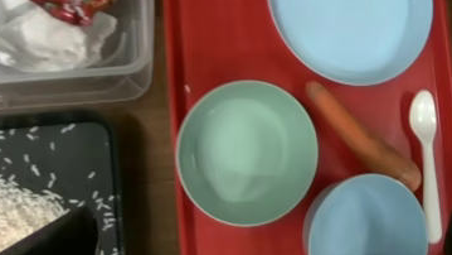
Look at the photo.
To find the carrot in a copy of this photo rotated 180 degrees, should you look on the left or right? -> left
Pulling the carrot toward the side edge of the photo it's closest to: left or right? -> right
